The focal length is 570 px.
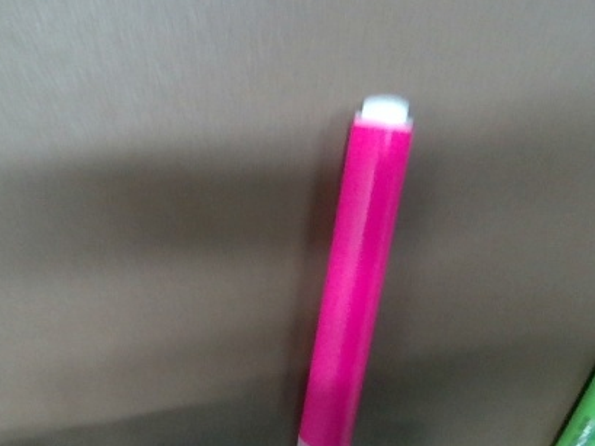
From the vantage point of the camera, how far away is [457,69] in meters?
0.153

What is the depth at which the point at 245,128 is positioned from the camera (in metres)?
0.144

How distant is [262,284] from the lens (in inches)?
6.03

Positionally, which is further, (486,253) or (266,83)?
(486,253)

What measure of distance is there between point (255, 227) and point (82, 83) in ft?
0.183

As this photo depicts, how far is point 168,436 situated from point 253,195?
7.3cm

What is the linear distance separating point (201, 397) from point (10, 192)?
0.075m

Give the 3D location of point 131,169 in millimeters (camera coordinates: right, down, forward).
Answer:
(-42, -13, 140)

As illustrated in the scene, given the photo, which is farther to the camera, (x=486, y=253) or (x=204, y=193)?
(x=486, y=253)

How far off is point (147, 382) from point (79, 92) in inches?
3.10

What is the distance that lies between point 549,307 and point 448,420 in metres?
0.046

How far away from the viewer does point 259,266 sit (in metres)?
0.152

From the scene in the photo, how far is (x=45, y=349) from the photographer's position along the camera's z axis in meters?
0.143

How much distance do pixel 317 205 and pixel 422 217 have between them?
3.0 centimetres

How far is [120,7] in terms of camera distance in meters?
0.132

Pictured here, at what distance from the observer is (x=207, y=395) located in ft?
0.511

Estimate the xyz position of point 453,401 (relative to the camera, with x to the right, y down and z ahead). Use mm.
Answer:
(47, 55, 174)

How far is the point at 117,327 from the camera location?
14.7 centimetres

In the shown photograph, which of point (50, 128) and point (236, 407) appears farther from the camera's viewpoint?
point (236, 407)

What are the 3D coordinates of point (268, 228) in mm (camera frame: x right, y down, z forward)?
(-8, 2, 151)

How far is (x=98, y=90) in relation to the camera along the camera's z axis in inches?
5.30
